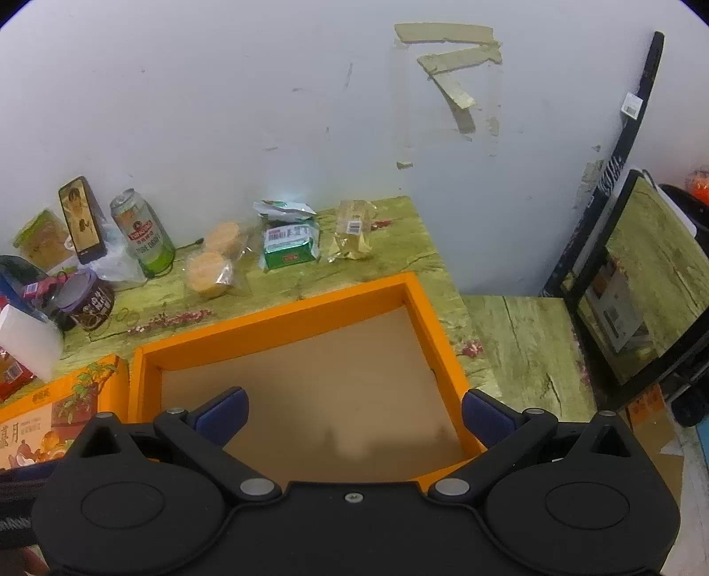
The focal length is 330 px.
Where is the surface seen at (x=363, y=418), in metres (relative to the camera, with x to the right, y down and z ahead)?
(0.007, 0.118, 0.352)

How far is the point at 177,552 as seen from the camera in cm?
3.5

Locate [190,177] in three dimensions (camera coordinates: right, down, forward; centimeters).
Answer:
(-28.4, -22.9, 48.4)

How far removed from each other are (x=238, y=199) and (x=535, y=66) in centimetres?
58.6

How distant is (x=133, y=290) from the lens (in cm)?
53.2

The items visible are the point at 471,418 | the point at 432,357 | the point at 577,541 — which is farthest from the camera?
the point at 432,357

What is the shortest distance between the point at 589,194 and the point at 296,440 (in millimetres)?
823

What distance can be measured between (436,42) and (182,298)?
0.579 meters

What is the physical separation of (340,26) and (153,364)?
0.541m

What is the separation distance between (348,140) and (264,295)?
0.284m

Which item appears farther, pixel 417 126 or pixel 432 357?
pixel 417 126

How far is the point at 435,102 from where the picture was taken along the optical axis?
0.453m

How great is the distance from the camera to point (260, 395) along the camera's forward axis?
14.97 inches

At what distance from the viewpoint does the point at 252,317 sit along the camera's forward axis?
0.391 meters

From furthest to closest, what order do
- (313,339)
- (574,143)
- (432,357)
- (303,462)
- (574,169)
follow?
(574,169) → (574,143) → (313,339) → (432,357) → (303,462)

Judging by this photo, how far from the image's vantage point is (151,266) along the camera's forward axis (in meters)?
0.530

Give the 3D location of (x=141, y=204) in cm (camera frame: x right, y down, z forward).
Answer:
(-36.5, -18.2, 45.8)

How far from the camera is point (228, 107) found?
407 millimetres

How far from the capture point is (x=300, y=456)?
0.332 meters

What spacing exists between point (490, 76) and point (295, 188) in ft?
1.291

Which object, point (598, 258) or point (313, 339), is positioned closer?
point (313, 339)

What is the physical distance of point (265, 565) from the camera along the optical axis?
3.7cm

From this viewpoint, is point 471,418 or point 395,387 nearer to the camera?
point 471,418
